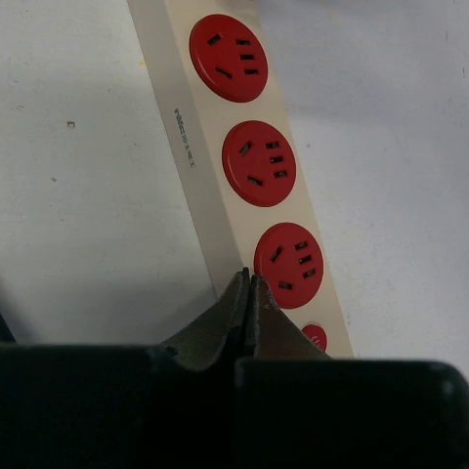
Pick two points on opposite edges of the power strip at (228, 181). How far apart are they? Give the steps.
True size ≈ 5.1 cm
Opposite edges: (185, 194), (297, 161)
Size in pixels = sqrt((297 - 185)^2 + (194 - 161)^2) = 117 px
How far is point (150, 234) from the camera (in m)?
0.159
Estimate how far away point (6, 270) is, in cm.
12.8
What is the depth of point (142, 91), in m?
0.164
